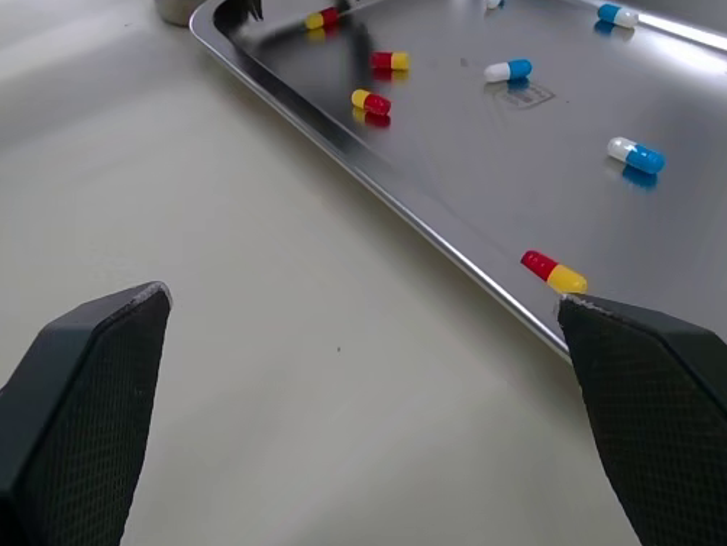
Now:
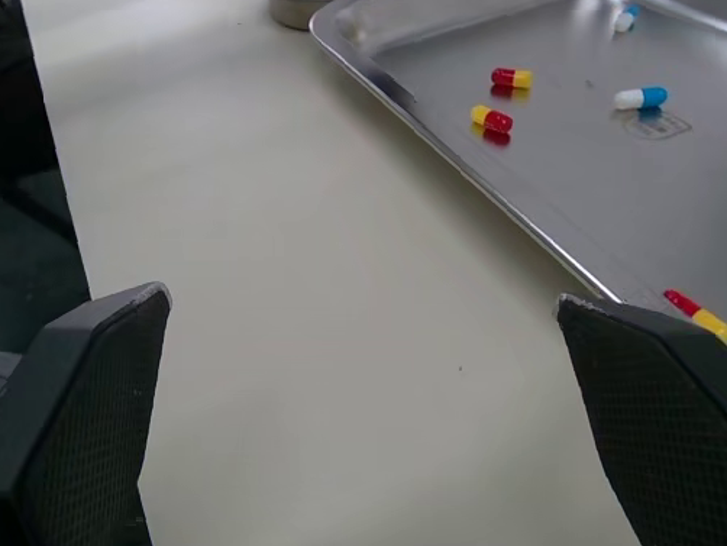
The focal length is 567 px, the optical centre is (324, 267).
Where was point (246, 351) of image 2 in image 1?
hidden
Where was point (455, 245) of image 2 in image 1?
[338, 228]
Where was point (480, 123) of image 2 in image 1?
[360, 107]
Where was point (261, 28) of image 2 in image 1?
[149, 27]
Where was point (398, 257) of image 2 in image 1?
[285, 244]
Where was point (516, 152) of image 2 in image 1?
[396, 133]
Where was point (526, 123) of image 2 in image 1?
[405, 105]
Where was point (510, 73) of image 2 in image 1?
[388, 56]
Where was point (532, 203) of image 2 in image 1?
[397, 181]
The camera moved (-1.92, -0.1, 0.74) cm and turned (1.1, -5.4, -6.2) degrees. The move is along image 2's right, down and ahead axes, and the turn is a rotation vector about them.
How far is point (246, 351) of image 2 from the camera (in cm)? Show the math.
Match in image 1: hidden, so can't triangulate
Depth by eye ≈ 16.7 cm
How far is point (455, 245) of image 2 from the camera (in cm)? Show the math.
Match in image 1: (338, 228)
Lens distortion: small
With the camera's turn undone = (338, 228) rotated by (-1.1, 5.4, 6.2) degrees = (395, 243)
Disparity in x = 395 - 455 = -60 px
Pixels from centre = 395 - 324 = 71 px
Depth = (focal length × move right - pixels from centre × move ahead) / disparity = (567 × (-1.92) - 71 × 0.74) / (-60) = (-1088.64 - 52.54) / (-60) = -1141.18 / (-60) = 19.0 cm
